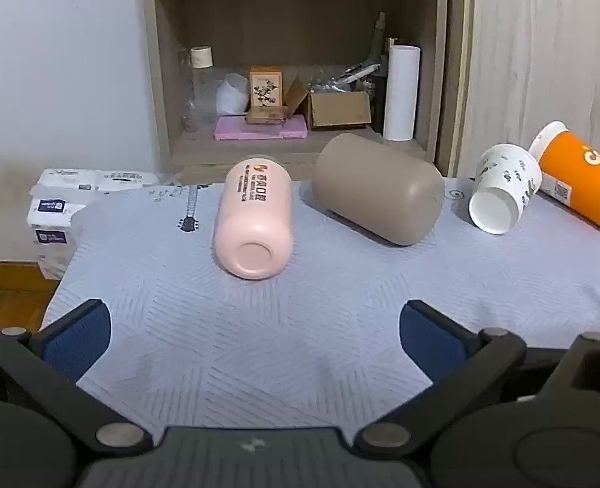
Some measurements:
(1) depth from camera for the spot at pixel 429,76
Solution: 730 mm
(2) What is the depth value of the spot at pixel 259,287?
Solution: 346 mm
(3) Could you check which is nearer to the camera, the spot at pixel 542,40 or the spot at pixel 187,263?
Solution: the spot at pixel 187,263
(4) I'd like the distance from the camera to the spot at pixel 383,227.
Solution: 380 mm
